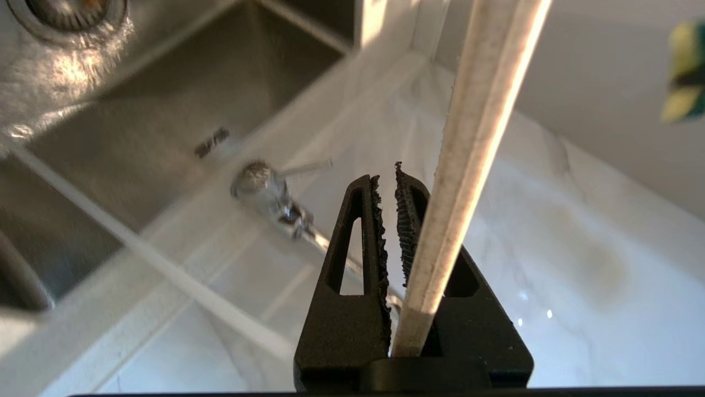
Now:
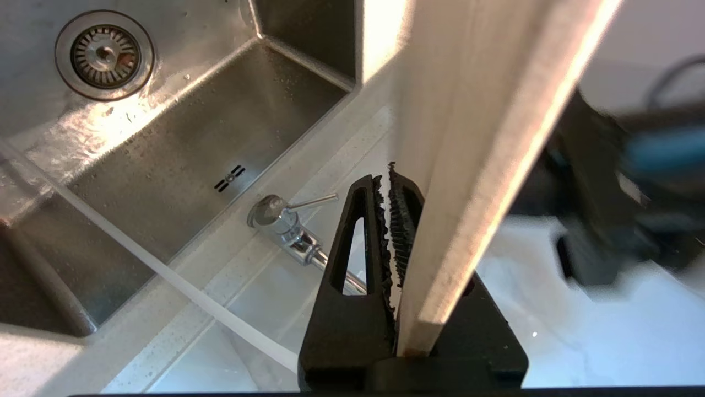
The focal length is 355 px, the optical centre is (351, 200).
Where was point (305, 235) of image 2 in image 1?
[294, 206]
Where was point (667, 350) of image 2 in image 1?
[673, 339]
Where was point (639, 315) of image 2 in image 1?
[646, 302]
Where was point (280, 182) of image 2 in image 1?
[268, 148]
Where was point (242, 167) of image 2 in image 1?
[226, 131]
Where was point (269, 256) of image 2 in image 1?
[254, 230]
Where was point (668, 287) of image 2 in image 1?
[676, 274]
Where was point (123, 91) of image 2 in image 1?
[91, 40]
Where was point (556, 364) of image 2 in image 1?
[558, 351]
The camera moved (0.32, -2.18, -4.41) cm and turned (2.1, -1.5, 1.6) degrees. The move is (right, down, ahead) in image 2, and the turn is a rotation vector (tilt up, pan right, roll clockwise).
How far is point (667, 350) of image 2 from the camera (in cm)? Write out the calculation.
In image 1: (673, 339)
Lens distortion: too large to triangulate
Depth by eye ≈ 50.7 cm
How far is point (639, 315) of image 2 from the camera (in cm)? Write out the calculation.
In image 1: (646, 302)
Lens distortion: too large to triangulate
Depth by eye ≈ 53.1 cm
